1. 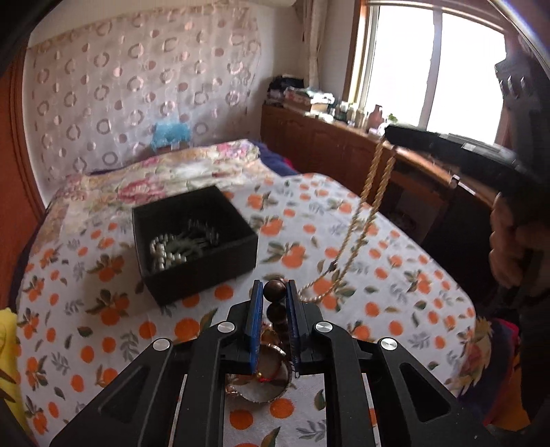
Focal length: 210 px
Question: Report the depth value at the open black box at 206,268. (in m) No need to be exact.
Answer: 0.21

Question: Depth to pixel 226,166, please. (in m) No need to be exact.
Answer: 1.16

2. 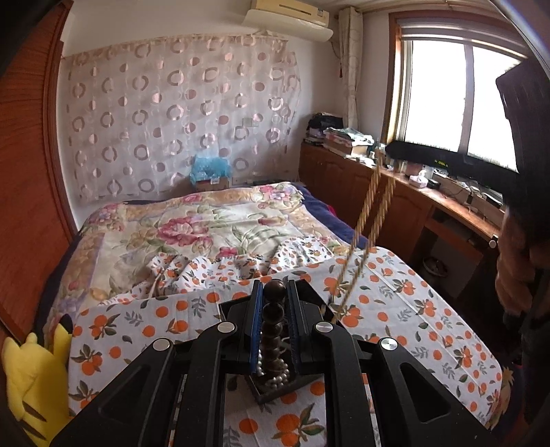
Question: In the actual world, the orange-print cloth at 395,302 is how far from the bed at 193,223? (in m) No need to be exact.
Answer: 0.98

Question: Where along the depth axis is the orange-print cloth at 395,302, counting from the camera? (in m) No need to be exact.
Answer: 0.33

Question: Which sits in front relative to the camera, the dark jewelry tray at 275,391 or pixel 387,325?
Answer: dark jewelry tray at 275,391

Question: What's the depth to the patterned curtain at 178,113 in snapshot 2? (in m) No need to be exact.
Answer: 1.49

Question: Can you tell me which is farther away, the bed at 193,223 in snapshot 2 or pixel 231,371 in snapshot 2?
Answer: bed at 193,223 in snapshot 2

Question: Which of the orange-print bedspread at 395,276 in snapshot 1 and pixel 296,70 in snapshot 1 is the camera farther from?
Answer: pixel 296,70 in snapshot 1

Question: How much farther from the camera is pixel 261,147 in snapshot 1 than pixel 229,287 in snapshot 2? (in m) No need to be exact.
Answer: 1.07

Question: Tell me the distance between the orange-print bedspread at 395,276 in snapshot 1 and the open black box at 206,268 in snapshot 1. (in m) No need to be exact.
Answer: 0.26

